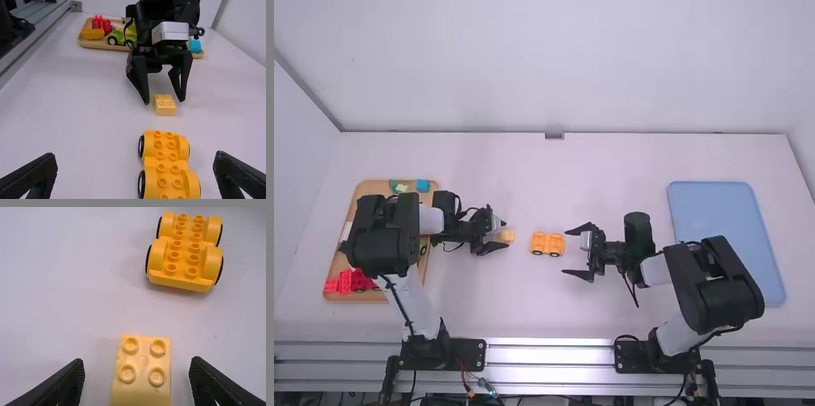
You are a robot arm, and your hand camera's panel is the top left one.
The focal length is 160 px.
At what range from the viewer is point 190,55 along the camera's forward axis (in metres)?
0.283

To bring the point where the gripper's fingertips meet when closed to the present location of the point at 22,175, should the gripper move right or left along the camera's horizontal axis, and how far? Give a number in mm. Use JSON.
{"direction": "left", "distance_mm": 47}

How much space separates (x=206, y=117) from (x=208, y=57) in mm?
294

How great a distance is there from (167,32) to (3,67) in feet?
0.947

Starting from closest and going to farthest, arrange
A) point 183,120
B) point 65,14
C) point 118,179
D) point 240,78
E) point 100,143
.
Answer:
point 118,179, point 100,143, point 183,120, point 240,78, point 65,14

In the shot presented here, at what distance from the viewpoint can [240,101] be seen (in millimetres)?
344

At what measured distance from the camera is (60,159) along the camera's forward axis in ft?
0.641

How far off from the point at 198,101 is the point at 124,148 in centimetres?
18.7

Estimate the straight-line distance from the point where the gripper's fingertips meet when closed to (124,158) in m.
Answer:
0.119

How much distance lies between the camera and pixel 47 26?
0.461m

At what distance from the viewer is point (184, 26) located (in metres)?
0.217

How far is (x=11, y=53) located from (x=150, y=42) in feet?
0.862

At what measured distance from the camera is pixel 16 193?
6.5 centimetres

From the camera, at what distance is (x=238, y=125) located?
28.3 centimetres

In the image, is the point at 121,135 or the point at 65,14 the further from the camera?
the point at 65,14

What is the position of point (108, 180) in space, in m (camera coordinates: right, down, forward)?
(-0.028, 0.090, 0.185)

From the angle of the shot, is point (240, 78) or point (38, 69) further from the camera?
point (240, 78)

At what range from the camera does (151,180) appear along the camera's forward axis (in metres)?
0.158

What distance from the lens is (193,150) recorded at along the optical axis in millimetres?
231

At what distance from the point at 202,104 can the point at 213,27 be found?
26.99 inches

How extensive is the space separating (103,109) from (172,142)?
0.124m

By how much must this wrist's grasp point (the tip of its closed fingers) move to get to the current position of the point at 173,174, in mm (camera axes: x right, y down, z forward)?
(41, 43, 78)

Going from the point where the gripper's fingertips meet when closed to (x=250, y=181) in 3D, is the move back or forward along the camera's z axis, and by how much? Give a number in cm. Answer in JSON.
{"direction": "back", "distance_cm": 2.9}

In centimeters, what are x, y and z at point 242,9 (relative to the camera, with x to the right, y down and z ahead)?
(43.8, -36.9, 64.9)

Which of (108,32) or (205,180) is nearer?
(205,180)

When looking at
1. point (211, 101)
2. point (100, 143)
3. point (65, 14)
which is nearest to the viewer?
point (100, 143)

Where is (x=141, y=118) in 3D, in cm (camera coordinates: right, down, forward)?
(1.2, 2.8, 26.6)
